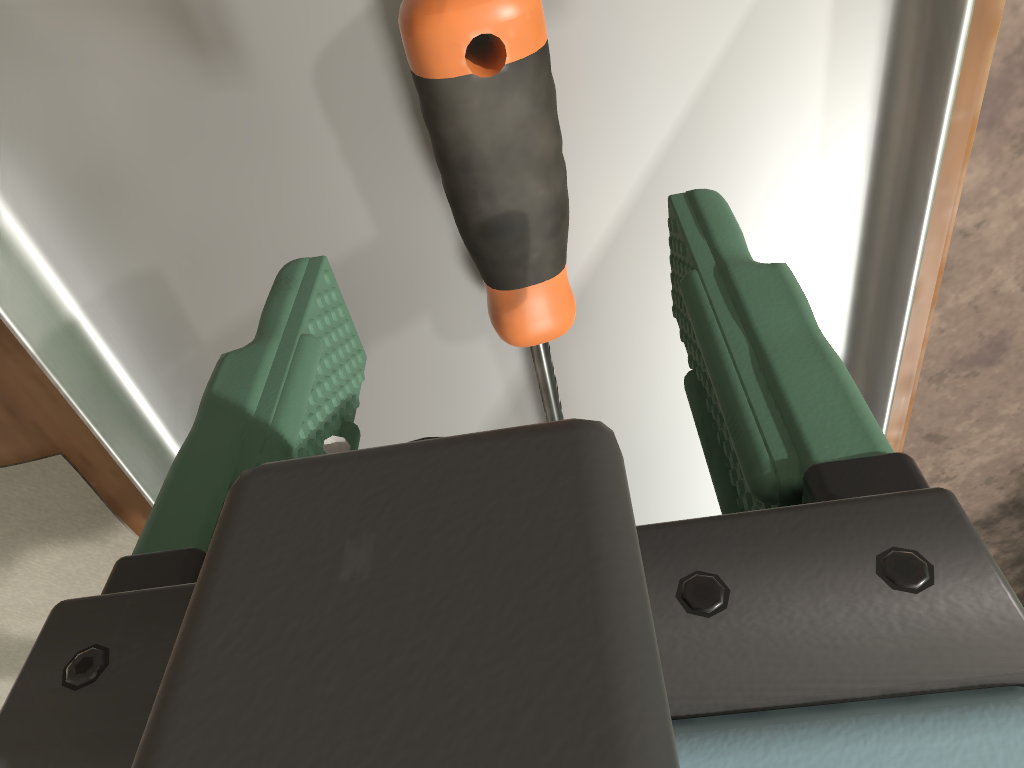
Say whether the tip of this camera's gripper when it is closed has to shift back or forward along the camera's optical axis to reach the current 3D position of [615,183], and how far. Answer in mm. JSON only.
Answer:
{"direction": "forward", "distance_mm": 55}

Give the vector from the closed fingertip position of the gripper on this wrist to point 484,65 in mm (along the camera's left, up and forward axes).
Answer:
(5, 50, 9)

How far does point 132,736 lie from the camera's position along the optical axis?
67mm

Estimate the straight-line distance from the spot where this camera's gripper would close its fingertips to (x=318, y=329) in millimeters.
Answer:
41

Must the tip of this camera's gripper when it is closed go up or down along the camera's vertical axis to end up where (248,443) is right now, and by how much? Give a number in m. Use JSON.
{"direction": "down", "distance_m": 0.031}

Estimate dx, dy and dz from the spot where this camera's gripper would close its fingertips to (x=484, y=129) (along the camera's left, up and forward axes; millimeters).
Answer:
(5, 36, 11)

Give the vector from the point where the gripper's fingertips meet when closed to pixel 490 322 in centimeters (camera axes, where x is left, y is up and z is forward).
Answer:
(0.6, -0.1, 8.7)

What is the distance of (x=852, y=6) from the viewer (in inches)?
7.18

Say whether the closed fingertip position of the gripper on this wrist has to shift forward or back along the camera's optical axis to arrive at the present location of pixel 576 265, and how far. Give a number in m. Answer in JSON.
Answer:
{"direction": "forward", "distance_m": 0.073}

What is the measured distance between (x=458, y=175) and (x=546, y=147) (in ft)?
0.072

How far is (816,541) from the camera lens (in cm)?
6.9

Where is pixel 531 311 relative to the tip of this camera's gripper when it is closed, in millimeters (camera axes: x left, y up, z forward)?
(-7, -1, 54)

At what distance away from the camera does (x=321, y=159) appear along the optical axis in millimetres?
205

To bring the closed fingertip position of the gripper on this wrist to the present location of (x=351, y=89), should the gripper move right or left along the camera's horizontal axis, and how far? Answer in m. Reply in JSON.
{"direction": "left", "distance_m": 0.040}

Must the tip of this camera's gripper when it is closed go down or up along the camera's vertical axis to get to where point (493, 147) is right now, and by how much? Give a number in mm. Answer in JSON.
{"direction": "up", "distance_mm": 33}

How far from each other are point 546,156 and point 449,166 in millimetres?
23

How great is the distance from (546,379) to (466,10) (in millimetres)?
119

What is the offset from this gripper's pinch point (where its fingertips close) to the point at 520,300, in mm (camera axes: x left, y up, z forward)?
(-4, 2, 51)

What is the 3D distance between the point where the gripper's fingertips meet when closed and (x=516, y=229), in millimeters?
36

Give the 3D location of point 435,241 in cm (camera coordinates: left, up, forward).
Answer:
(2.3, 4.3, 22.3)
